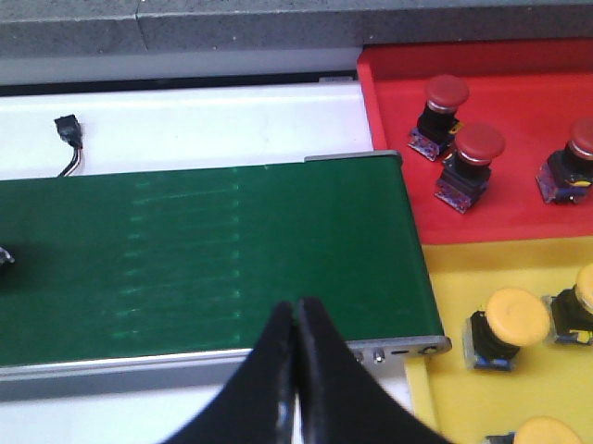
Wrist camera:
Prompt: If someone dragged the red tray at (530, 87) to the yellow tray at (470, 404), would that drag bring the object closer to the camera or farther from it? Return JSON.
Response: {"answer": "closer"}

Prompt: Toward which side of the frame must the yellow tray at (470, 404) be moved to get to the red button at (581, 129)? Say left or right. Return JSON.
Response: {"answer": "right"}

Prompt: Horizontally in the image, is the red button on the left or the right of the red cap at (447, 92)? Return JSON.
Response: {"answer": "right"}

Prompt: Assess: is the red cap at (447, 92) narrow enough for a finger spread of 7.4 centimetres? Return JSON.
Response: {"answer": true}

